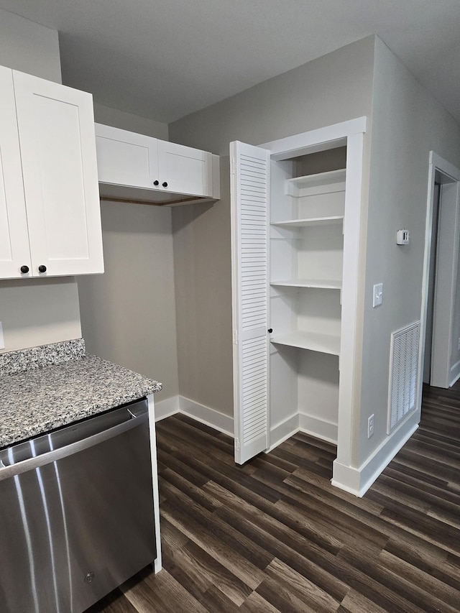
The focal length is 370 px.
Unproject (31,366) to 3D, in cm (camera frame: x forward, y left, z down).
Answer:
(188, 102, 31)

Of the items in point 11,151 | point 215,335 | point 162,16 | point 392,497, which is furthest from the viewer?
point 215,335

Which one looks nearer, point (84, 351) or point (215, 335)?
point (84, 351)

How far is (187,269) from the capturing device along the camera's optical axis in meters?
3.26

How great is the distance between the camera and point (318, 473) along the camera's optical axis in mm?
2516

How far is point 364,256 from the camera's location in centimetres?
214

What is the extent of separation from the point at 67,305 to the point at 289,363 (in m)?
1.72

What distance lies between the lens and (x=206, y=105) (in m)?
2.86

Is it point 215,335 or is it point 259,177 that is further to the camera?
point 215,335

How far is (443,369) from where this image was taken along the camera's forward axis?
392 cm

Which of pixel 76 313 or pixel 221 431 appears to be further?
pixel 221 431

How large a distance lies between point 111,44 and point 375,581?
3035 millimetres

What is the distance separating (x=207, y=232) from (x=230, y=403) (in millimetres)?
1437

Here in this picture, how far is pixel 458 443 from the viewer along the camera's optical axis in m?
2.87

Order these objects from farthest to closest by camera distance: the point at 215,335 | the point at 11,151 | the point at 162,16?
the point at 215,335
the point at 162,16
the point at 11,151

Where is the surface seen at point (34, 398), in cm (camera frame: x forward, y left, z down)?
(148, 79, 37)

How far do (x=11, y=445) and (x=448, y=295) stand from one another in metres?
3.96

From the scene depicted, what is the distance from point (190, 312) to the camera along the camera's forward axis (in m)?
3.30

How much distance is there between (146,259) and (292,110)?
1.61m

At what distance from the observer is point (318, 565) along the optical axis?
1796mm

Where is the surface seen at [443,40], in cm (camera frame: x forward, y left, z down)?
(205, -119, -148)

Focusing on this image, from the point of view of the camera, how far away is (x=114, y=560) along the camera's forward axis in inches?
61.6

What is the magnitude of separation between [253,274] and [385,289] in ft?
2.86
